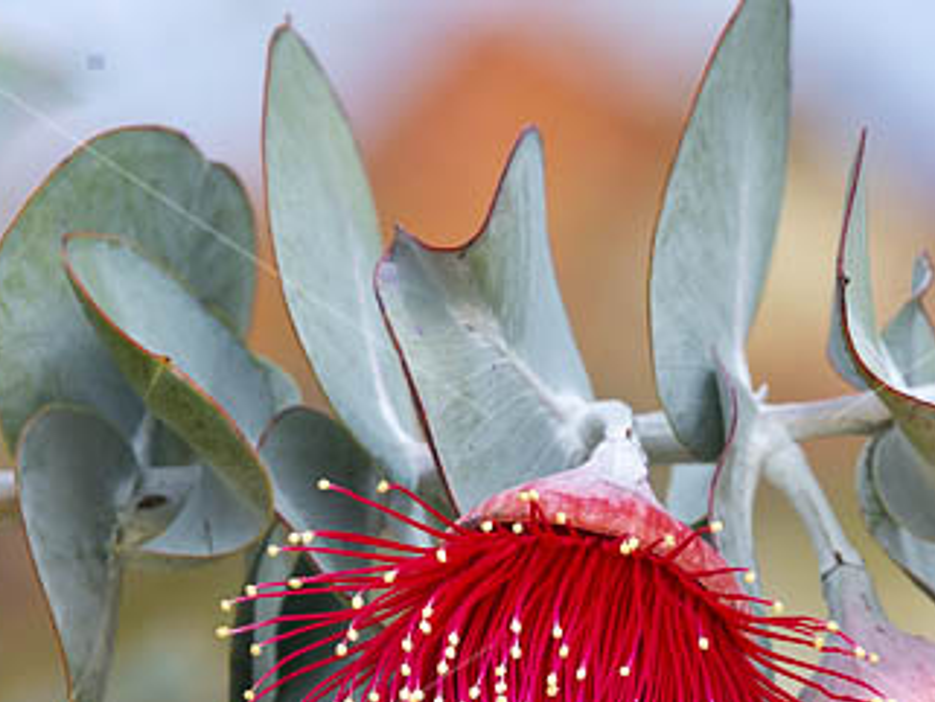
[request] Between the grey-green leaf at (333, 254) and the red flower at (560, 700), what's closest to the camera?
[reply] The red flower.
